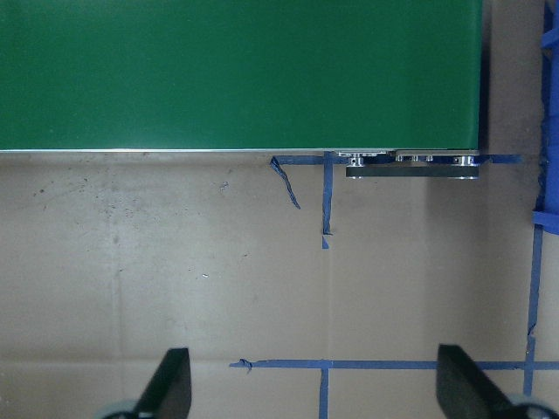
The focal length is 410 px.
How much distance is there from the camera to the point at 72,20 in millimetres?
383

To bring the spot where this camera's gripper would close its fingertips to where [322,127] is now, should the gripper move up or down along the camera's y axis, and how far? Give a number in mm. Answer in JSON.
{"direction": "up", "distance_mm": 135}

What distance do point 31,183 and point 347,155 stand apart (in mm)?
363

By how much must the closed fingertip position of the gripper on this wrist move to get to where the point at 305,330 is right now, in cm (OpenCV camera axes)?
(1.6, 8.4, 31.4)

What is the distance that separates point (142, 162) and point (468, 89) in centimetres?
34.7

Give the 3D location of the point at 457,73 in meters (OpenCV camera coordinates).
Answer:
(0.163, -0.126, 0.376)

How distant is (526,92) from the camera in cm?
44.2

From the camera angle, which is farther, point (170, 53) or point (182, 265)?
point (182, 265)

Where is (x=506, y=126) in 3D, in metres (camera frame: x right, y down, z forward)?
(0.247, -0.092, 0.446)

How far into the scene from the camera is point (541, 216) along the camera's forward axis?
435 millimetres

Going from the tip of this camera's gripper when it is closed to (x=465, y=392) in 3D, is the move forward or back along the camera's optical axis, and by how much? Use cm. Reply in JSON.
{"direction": "back", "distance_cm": 3.8}

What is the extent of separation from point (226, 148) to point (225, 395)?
298 mm

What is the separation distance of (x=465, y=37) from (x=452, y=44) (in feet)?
0.041

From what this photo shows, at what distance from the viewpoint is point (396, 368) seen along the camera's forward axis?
475 millimetres

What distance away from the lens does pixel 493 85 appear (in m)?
0.442

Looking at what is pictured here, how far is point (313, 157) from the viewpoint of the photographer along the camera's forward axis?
1.494 ft

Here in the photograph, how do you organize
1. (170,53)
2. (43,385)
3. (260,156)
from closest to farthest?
(170,53) < (260,156) < (43,385)

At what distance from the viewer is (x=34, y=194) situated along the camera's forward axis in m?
0.468

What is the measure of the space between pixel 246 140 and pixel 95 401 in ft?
1.217

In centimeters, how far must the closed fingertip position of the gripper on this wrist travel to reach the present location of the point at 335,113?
27.0

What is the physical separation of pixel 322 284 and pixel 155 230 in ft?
0.666

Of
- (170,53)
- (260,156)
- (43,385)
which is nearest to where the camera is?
(170,53)

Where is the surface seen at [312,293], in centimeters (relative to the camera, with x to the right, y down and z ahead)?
(3.6, 9.8, 47.0)

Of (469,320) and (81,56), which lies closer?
(81,56)

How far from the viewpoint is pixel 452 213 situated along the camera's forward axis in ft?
1.499

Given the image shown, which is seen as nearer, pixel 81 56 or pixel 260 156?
pixel 81 56

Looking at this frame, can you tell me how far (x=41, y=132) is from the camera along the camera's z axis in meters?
0.391
